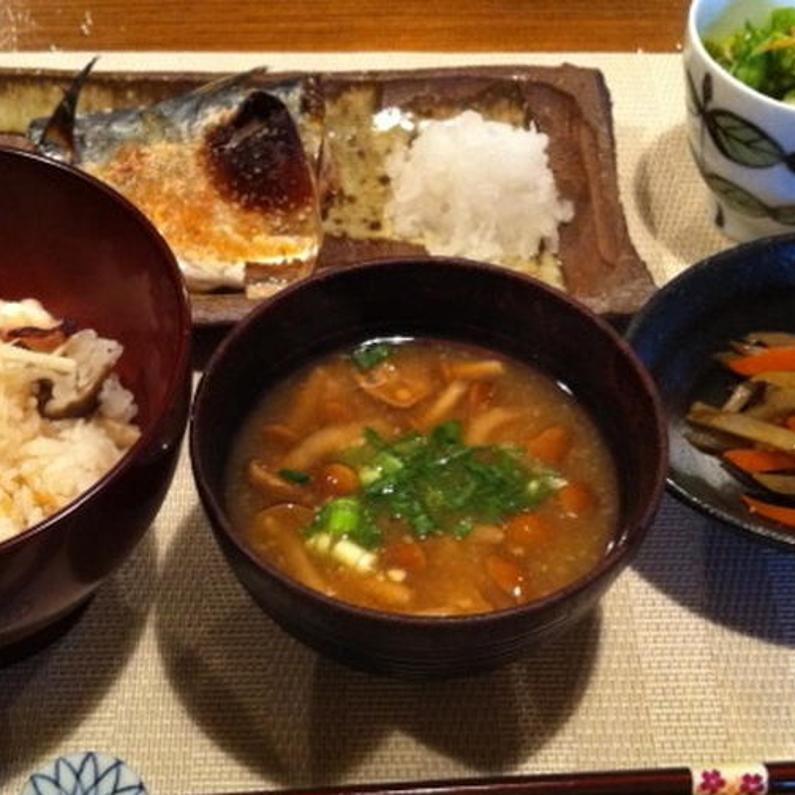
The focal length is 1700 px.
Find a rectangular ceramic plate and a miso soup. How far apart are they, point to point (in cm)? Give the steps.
Rectangular ceramic plate: at (353, 146), depth ≈ 58.7 cm
Miso soup: at (424, 481), depth ≈ 43.3 cm
Offset across the image ≈ 11.9 cm
Depth offset = 58.7 − 43.3 = 15.4 cm
Total distance = √(offset across the image² + depth offset²) = √(11.9² + 15.4²) = 19.5 cm
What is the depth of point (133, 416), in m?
0.441
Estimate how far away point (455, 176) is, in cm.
55.7
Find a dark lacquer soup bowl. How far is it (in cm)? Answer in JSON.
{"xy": [455, 320], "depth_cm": 45.6}
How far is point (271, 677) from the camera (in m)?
0.437
